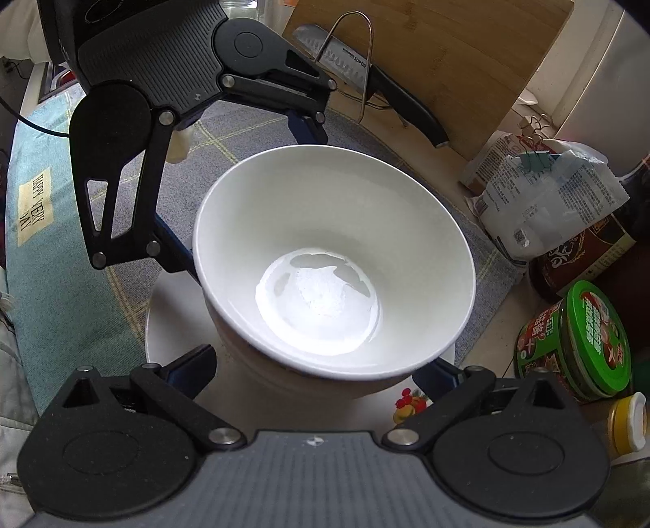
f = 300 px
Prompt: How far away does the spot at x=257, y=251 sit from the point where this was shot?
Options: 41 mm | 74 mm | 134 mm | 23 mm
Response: 134 mm

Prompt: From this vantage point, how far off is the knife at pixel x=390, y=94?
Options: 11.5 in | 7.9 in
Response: 11.5 in

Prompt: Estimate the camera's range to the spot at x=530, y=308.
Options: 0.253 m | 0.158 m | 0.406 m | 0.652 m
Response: 0.253 m

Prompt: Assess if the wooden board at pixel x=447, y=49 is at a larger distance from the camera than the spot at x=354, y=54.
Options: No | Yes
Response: No

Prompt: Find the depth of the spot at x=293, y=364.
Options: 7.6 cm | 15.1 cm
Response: 7.6 cm

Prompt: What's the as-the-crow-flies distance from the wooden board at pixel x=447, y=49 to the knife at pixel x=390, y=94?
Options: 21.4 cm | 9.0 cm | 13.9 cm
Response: 9.0 cm

